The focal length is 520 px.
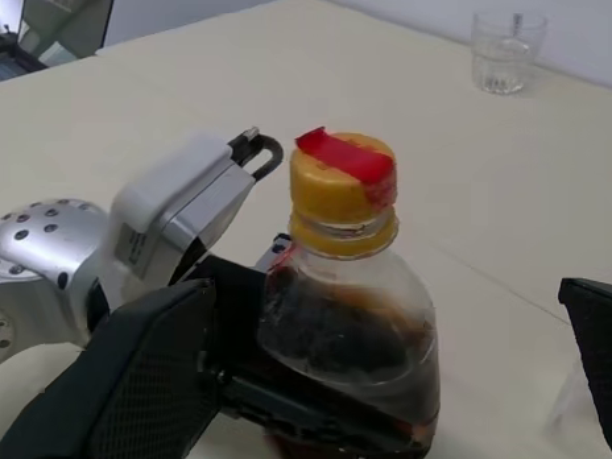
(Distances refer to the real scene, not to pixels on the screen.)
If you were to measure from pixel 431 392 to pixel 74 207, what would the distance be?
0.626 ft

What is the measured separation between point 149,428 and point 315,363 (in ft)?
0.312

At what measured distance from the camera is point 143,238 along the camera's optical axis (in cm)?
16.4

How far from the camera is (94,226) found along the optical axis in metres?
0.251

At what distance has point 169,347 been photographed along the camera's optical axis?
0.081 m

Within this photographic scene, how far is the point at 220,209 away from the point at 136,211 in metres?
0.025

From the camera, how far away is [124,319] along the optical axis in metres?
0.078

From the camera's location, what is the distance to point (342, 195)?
0.127m

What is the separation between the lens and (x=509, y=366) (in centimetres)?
32.5

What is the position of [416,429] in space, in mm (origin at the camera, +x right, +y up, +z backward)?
(42, -76, -192)

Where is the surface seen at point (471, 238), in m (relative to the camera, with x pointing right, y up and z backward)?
(0.136, -0.007, -0.417)

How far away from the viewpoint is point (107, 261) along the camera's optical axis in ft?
0.635

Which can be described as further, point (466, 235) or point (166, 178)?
point (466, 235)

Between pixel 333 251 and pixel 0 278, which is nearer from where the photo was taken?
pixel 333 251

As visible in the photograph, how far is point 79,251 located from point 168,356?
0.584 feet

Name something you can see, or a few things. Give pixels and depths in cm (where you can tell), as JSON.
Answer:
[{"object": "yellow cap", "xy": [342, 194], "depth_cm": 12.7}, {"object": "bottle", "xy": [347, 358]}]

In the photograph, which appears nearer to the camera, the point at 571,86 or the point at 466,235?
the point at 466,235

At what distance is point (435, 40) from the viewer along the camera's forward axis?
73.7 centimetres
